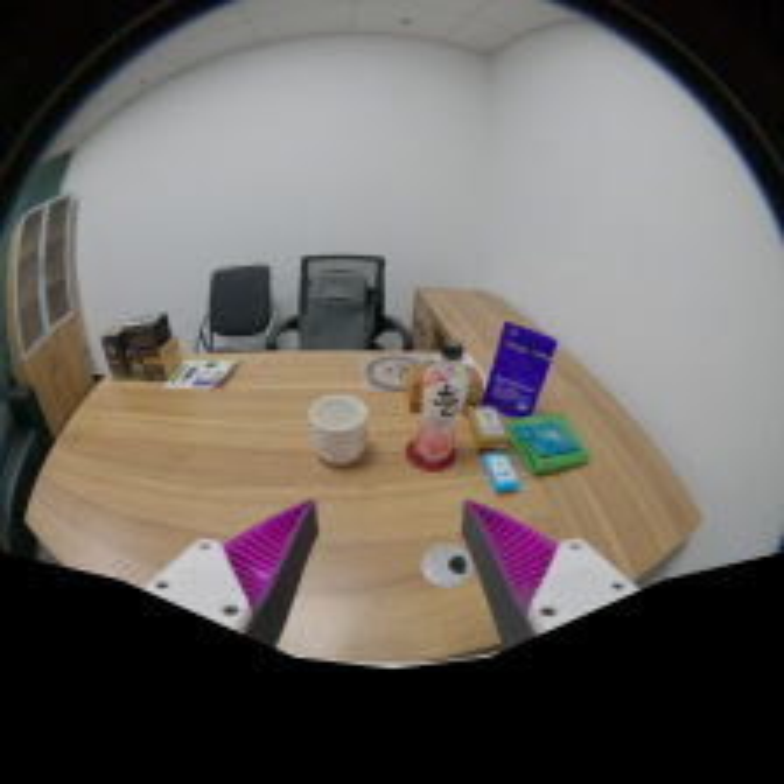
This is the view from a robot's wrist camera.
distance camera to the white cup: 17.5 in.
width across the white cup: 3.1 in.
